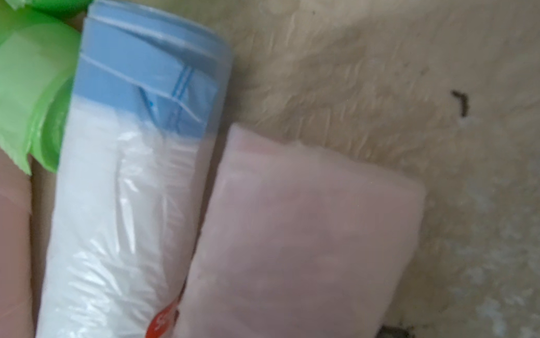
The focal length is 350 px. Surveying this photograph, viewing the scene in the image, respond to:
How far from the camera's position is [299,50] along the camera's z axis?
11.9cm

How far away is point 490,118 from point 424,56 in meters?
0.03

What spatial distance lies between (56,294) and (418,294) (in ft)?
0.35

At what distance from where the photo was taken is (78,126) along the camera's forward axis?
95mm

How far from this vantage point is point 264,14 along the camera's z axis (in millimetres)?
123

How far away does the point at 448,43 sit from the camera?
105 millimetres

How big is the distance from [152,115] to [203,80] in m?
0.02

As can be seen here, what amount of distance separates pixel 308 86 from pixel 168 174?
0.05 m

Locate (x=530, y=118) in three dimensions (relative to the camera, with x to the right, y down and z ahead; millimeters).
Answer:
(71, -13, 97)

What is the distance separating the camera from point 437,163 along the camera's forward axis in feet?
0.35

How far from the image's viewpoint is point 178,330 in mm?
81

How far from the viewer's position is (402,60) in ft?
0.36

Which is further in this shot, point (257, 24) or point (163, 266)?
point (257, 24)

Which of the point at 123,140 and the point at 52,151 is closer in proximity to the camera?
the point at 123,140

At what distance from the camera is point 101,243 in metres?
0.10

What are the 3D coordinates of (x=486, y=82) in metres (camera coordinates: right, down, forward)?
(0.061, -0.023, 0.101)

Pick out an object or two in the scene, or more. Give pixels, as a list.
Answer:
- pale pink roll (298, 263)

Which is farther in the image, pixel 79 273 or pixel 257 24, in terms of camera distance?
pixel 257 24
